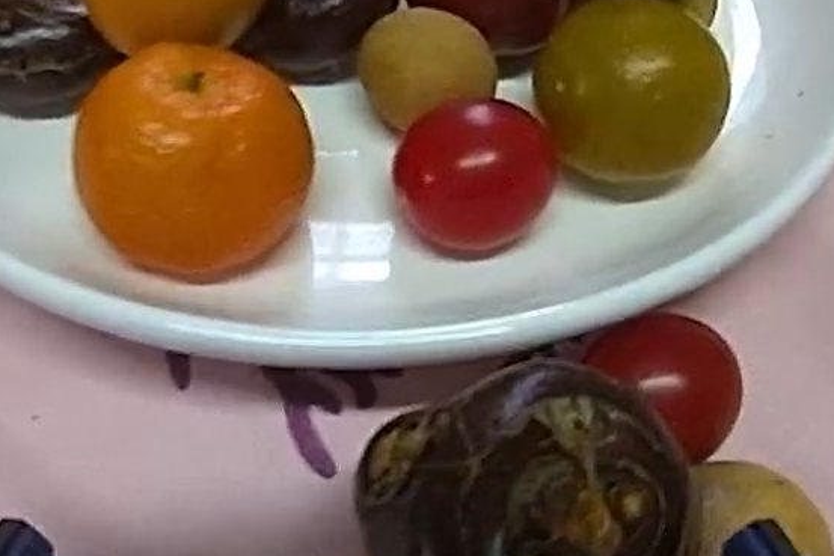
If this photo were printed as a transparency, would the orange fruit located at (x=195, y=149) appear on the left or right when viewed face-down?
right
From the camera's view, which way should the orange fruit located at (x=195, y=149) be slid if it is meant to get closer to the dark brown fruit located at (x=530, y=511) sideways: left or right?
right
